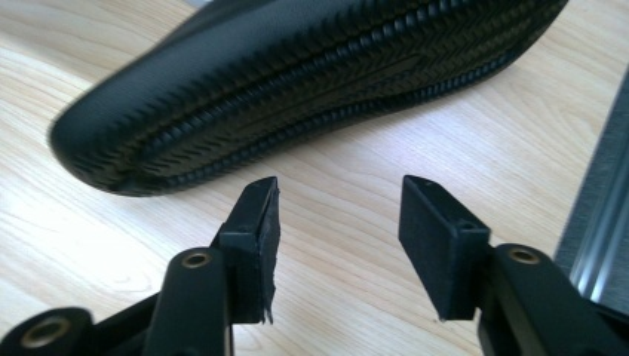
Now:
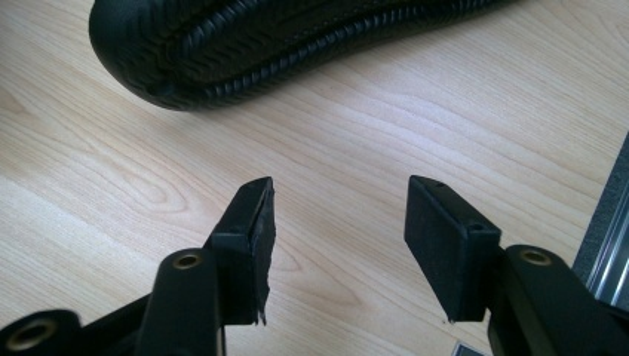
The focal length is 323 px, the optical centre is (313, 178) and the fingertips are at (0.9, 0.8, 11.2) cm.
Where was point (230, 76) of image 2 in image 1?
[192, 169]
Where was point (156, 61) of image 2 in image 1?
[115, 167]
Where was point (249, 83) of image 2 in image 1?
[212, 171]
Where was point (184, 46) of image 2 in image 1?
[143, 153]
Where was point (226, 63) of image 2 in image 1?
[186, 161]
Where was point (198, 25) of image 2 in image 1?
[156, 138]
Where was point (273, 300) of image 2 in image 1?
out of view
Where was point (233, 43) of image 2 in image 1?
[192, 148]
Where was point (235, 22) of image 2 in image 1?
[192, 133]
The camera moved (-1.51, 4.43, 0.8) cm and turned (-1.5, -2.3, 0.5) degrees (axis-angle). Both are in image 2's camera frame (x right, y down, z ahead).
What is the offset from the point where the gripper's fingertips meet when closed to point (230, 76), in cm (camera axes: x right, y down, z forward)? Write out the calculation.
In image 1: (192, 169)
Lens distortion: small
Corrected for the turn = (192, 169) rotated by (1.5, 2.3, -0.5) degrees = (206, 162)
Shift in y = 162 - 76 = 86 px
Pixels from centre = 162 - 178 = -16 px
Depth = (focal length × move down - pixels from centre × move ahead) / shift = (323 × 4.43 - (-16) × 0.8) / 86 = (1430.89 - (-12.8)) / 86 = 1443.69 / 86 = 16.8 cm
Right of the camera = (x - centre x) × depth / focal length = (230 - 313) × 16.8 / 323 = -4.3 cm
Down from the camera = (y - centre y) × depth / focal length = (76 - 178) × 16.8 / 323 = -5.3 cm
Offset = (right, down, depth) - fingertips = (-4.3, -5.3, 16.8) - (0.9, 0.8, 11.2) = (-5.2, -6.1, 5.6) cm
Would the fingertips close on that exact spot? no
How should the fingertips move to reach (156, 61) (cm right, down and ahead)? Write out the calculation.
In image 1: (115, 167)
Lens distortion: small
Corrected for the turn = (115, 167) rotated by (1.5, 2.3, -0.5) degrees = (132, 161)
Shift in y = 161 - 61 = 100 px
Pixels from centre = 161 - 178 = -17 px
Depth = (focal length × move down - pixels from centre × move ahead) / shift = (323 × 4.43 - (-17) × 0.8) / 100 = (1430.89 - (-13.6)) / 100 = 1444.49 / 100 = 14.4 cm
Right of the camera = (x - centre x) × depth / focal length = (156 - 313) × 14.4 / 323 = -7.0 cm
Down from the camera = (y - centre y) × depth / focal length = (61 - 178) × 14.4 / 323 = -5.2 cm
Offset = (right, down, depth) - fingertips = (-7.0, -5.2, 14.4) - (0.9, 0.8, 11.2) = (-7.9, -6.0, 3.2) cm
Would the fingertips close on that exact spot? no
